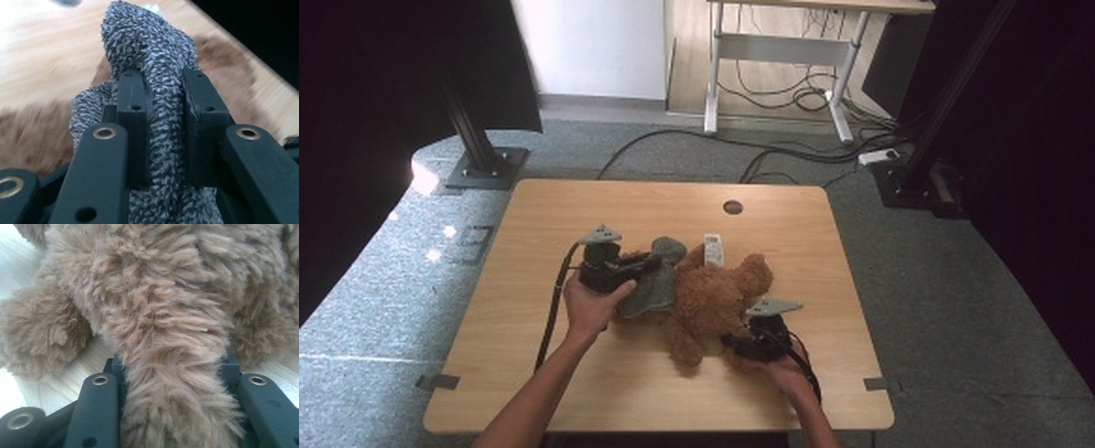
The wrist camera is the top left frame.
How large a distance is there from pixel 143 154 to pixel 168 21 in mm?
415

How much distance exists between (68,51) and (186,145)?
27.5cm

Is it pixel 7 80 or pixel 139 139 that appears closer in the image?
pixel 139 139

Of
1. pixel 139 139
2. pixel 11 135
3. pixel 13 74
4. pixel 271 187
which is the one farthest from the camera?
pixel 13 74

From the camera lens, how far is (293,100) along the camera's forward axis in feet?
1.479

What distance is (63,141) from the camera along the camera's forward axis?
26.0 centimetres

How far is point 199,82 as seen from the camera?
10.1 centimetres

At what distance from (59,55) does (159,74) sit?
0.254 metres

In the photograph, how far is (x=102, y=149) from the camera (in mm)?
70

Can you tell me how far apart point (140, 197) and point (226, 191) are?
29 millimetres

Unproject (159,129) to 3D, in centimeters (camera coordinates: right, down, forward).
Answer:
(0.3, 0.6, 9.6)

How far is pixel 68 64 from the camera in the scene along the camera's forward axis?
32.1 cm

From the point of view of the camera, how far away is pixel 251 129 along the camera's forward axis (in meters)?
0.079

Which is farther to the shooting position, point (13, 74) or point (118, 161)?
point (13, 74)

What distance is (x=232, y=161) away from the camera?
0.072m

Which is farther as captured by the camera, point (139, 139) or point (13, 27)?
point (13, 27)

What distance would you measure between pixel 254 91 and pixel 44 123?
0.309 metres

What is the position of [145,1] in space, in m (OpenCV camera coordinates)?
(-0.007, -0.193, 0.477)

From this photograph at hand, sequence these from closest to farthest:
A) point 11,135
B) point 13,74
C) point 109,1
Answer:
point 11,135
point 13,74
point 109,1

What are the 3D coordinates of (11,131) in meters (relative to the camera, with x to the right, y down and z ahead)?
(-0.123, 0.017, 0.248)

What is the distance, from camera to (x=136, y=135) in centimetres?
8.5

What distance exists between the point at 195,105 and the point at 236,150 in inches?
0.86

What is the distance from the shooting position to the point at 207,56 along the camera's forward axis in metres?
0.439
